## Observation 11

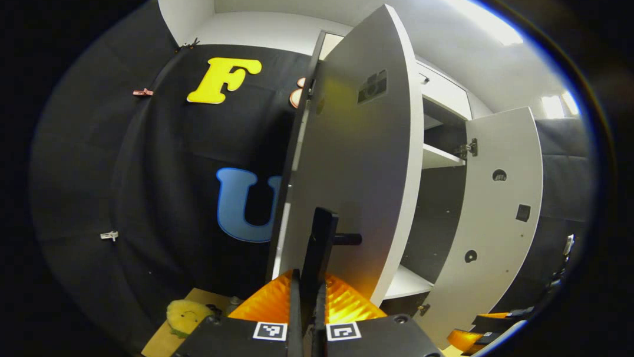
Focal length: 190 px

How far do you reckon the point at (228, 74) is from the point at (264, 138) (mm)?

359 millimeters.

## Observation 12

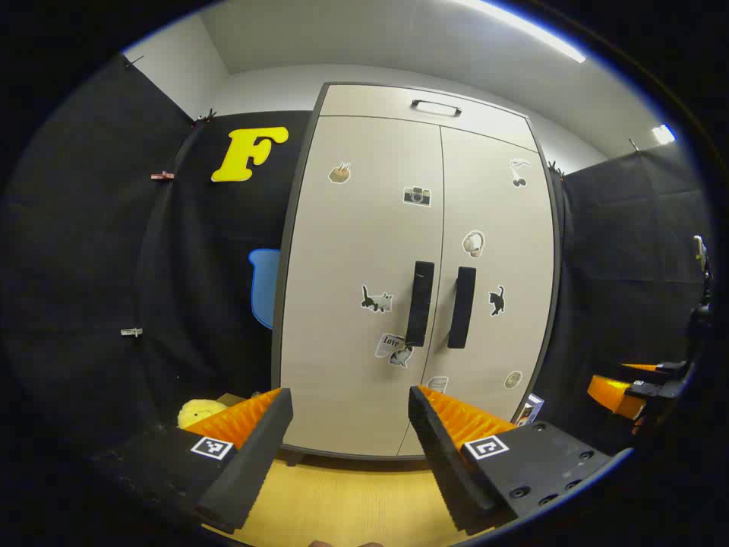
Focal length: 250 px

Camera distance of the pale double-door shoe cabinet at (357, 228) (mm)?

392 millimeters.

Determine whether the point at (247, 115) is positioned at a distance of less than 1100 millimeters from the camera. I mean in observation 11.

Yes.

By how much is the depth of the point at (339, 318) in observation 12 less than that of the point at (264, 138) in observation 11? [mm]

218 millimeters.

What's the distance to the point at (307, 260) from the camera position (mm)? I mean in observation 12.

389 millimeters.

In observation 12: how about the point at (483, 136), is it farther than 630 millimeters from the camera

No.

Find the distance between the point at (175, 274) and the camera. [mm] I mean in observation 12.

723 millimeters.

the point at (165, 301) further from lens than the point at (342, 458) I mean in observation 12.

Yes.

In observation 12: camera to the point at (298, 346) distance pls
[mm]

389 millimeters.

